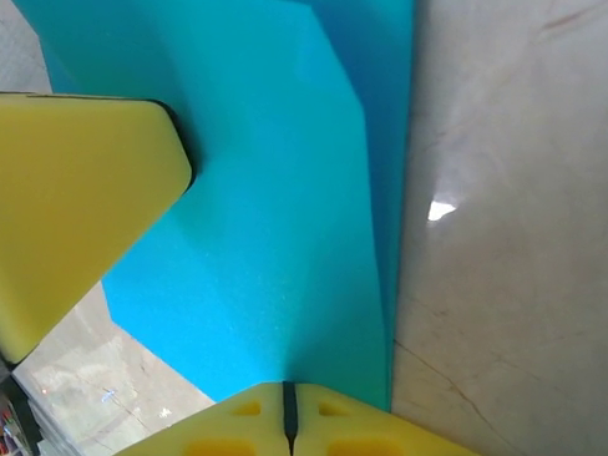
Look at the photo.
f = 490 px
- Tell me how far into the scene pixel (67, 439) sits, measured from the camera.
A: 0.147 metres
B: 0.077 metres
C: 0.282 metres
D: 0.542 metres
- C
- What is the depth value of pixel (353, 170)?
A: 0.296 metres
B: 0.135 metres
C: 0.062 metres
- C
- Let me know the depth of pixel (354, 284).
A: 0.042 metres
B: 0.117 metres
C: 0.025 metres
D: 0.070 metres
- D
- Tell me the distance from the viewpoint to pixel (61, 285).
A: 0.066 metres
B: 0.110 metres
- A
